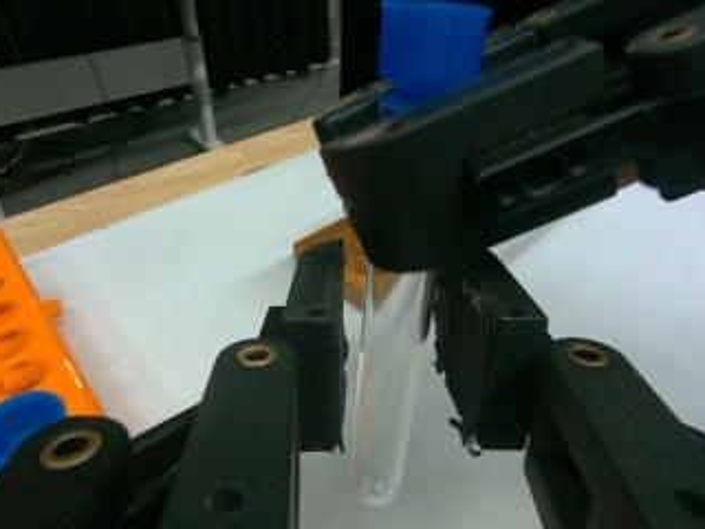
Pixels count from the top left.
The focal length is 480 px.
### Estimate how far from the lens the test tube at <388, 373> is.
about 0.10 meters

### Tell me if the spot at <245, 179> is nearer to the camera than 0.2 meters.
no

### Please tell me the depth of the spot at <362, 60> as seen from the camera.
about 1.39 meters

### Give me the depth of the spot at <51, 283>.
about 0.30 meters

